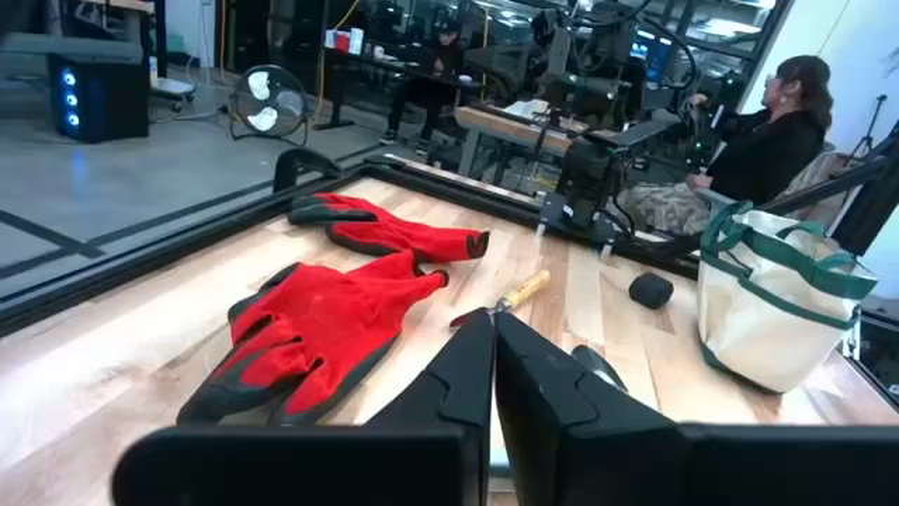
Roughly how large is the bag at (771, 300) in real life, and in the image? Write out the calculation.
Physical size ~ 16.2 cm
Edges: (741, 376), (804, 223)
Apparent size = sqrt((804 - 741)**2 + (376 - 223)**2) = 165 px
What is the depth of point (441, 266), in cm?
52.7
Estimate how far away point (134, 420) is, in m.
0.258
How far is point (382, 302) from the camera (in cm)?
37.7
